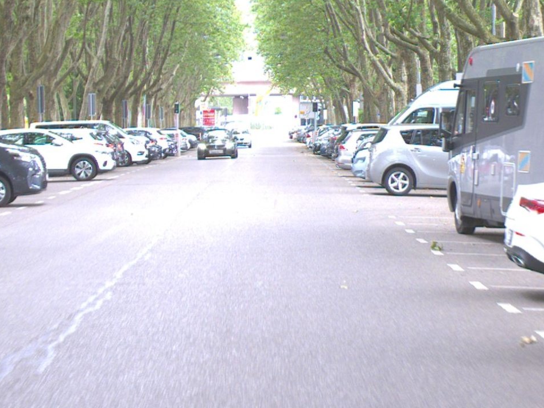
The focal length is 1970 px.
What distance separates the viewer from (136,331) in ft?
49.5

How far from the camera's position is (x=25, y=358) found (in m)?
13.2

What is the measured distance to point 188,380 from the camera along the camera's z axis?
12117mm

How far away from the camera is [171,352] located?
13.7 meters

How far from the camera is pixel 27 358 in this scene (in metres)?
13.1

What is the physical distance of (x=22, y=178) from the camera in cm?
4004

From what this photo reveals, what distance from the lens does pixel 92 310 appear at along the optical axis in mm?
16839

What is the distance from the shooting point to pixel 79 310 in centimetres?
1688

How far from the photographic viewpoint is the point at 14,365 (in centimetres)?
1299
